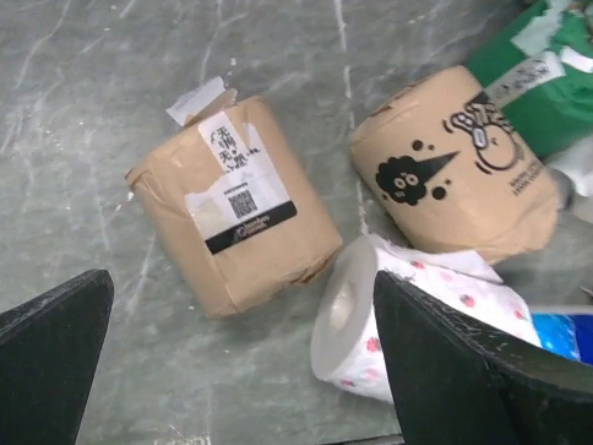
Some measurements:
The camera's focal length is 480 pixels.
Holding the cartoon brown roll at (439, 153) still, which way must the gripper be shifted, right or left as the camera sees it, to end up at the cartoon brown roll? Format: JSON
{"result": "right"}
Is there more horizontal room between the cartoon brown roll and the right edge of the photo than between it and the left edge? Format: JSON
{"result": "no"}
